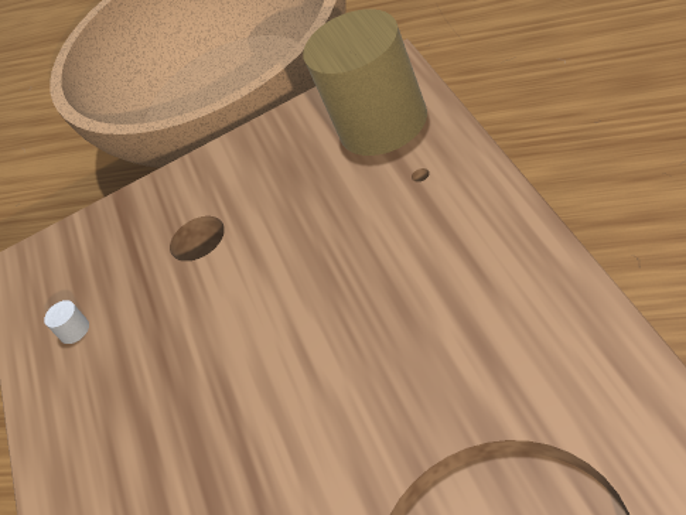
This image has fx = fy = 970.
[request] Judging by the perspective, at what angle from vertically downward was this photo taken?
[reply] 46 degrees
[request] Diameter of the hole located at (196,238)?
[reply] 1.8 cm
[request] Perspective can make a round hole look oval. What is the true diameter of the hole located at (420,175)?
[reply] 0.5 cm
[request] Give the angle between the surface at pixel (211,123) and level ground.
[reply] 84 degrees
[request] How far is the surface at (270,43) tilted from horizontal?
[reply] 1 degree
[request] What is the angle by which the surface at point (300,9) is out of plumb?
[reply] 38 degrees
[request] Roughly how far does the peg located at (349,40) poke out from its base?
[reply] 3.2 cm
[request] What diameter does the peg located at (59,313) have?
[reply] 1.0 cm
